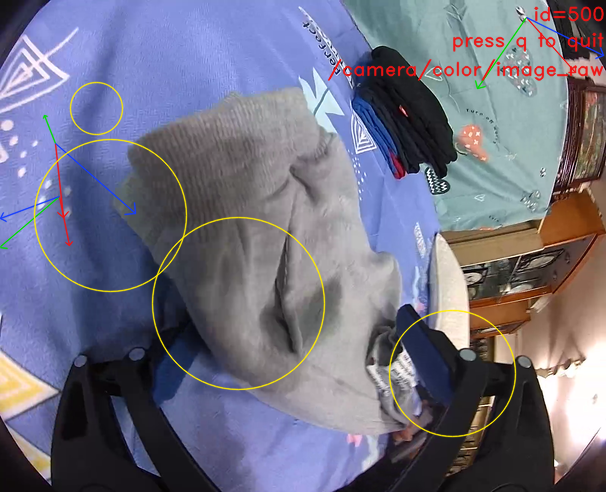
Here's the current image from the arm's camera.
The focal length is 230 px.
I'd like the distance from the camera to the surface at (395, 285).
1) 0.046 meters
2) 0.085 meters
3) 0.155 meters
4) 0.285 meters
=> 4)
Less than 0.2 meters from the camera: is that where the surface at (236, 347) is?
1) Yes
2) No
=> 1)
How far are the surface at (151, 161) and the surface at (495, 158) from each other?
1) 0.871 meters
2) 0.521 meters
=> 1)
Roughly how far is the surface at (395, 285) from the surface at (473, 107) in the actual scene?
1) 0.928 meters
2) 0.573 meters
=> 2)
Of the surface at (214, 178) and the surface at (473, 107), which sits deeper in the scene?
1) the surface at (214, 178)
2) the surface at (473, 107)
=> 2)
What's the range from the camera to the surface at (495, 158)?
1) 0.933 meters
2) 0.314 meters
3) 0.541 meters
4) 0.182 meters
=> 3)
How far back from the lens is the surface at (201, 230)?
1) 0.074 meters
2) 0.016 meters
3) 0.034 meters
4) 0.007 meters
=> 1)
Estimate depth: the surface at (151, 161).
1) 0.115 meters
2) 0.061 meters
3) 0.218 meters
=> 2)
